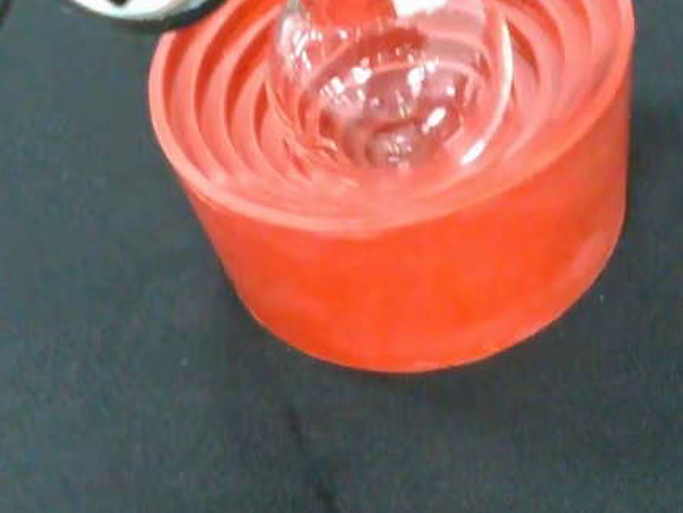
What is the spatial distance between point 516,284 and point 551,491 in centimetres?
3.9

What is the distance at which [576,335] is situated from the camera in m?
0.199

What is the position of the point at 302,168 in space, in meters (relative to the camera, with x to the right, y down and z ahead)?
(-0.008, -0.018, 0.198)

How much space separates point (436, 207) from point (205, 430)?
0.248 feet

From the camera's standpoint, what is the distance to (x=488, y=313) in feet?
0.614

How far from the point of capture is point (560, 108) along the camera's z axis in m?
0.178

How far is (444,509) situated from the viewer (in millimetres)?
181

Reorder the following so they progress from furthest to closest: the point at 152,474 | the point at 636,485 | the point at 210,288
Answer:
the point at 210,288 → the point at 152,474 → the point at 636,485

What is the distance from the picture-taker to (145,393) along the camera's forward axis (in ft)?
0.693

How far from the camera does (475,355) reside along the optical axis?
0.198 metres

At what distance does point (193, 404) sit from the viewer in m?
0.207

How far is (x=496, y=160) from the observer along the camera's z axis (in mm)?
185

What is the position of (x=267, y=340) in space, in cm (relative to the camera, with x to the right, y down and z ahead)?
(-1.7, 1.9, 21.3)

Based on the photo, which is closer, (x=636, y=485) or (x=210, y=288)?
(x=636, y=485)

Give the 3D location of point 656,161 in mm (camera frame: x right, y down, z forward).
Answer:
(71, -21, 222)

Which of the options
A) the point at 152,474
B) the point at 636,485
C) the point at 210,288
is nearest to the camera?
the point at 636,485

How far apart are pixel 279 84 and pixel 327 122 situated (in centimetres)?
1.3

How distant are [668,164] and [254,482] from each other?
0.116 metres

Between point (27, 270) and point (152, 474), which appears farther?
point (27, 270)

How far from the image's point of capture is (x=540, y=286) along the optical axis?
18.9 centimetres

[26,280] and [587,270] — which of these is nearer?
[587,270]

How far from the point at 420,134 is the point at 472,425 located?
0.058m

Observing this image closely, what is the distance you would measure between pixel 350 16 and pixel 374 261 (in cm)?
4.5
